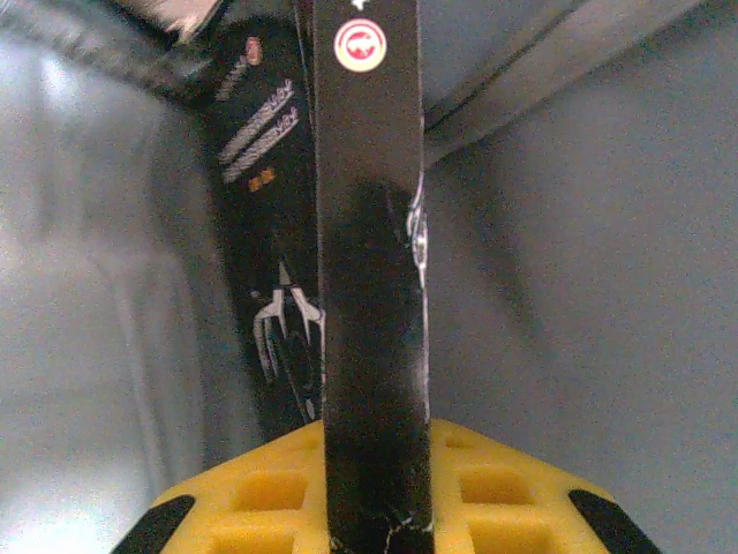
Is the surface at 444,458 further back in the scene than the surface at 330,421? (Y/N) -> Y
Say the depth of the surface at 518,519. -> 5.7 centimeters
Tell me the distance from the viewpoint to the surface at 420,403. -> 5.3 centimeters
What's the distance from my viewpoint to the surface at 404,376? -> 5.3 centimeters
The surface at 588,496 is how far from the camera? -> 6.1 centimeters
